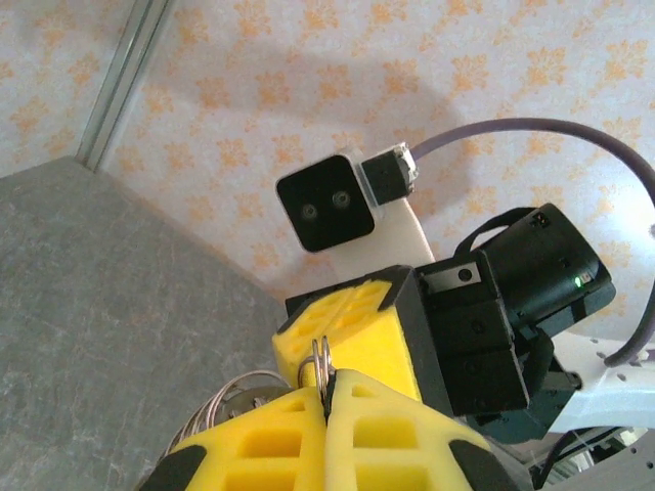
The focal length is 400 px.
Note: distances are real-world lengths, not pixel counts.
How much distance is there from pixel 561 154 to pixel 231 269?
0.544 m

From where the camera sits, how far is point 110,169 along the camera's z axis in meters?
0.712

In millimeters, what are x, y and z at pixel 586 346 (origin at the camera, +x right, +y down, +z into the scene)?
(199, 75, 300)

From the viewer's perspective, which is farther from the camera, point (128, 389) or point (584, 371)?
point (128, 389)

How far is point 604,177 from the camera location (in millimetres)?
579

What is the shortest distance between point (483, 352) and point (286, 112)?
0.529 metres

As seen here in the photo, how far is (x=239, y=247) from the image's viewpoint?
733mm

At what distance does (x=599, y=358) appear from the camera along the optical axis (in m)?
0.291

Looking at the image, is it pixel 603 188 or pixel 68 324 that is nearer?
pixel 68 324

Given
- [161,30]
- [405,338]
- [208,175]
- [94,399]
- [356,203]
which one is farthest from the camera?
[208,175]

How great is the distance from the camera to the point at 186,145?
66.8 centimetres

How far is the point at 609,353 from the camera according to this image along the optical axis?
0.296 meters

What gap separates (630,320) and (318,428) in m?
0.801

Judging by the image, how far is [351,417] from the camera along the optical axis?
66mm

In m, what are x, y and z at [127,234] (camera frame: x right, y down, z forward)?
(-0.297, -0.018, 0.609)

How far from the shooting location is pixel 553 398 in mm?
265

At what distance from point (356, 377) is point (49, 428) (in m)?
0.417

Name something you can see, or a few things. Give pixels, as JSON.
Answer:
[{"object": "keyring", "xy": [322, 359]}]
